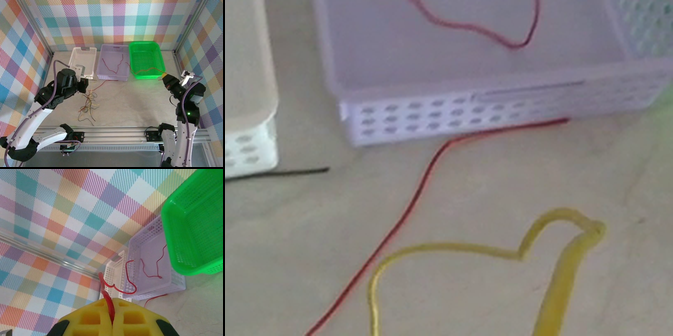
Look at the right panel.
further back: the point at 465,22 or the point at 374,245 - The point at 465,22.
the point at 657,110 rearward offset from the point at 300,247 - 7.7 cm.
the point at 262,242 camera distance - 42.4 cm.
the point at 285,164 depth value - 45.0 cm.
estimated depth of the point at 305,242 - 42.7 cm.
